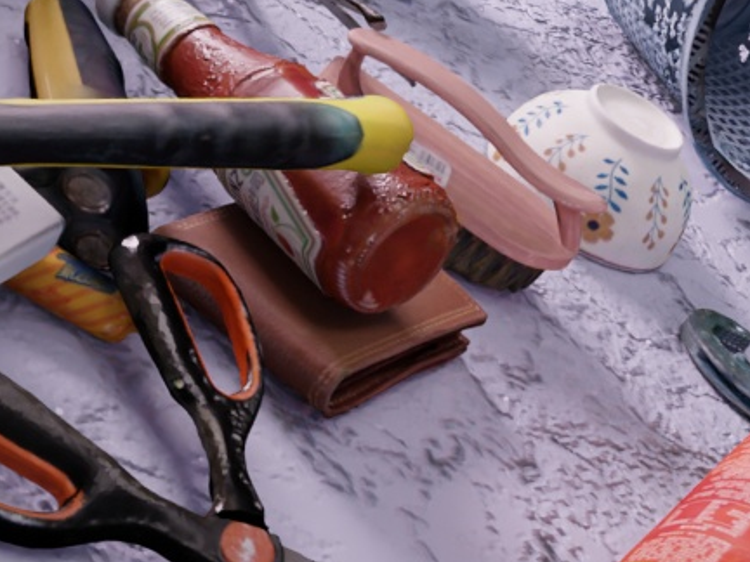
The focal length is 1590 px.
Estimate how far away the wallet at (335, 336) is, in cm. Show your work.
Opposite edges: (157, 228), (470, 328)
Actual size ≈ 13.4 cm
Size in the image = sqrt((470 - 157)^2 + (328 - 228)^2) = 329 px
Distance from the camera = focal length * actual size / size in the image = 1590 * 13.4 / 329 = 64.8 cm
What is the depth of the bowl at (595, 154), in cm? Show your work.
Opposite edges: (553, 90), (654, 270)
Actual size ≈ 11.0 cm
Size in the image = sqrt((654 - 553)^2 + (270 - 90)^2) = 206 px
Distance from the camera = focal length * actual size / size in the image = 1590 * 11.0 / 206 = 84.9 cm
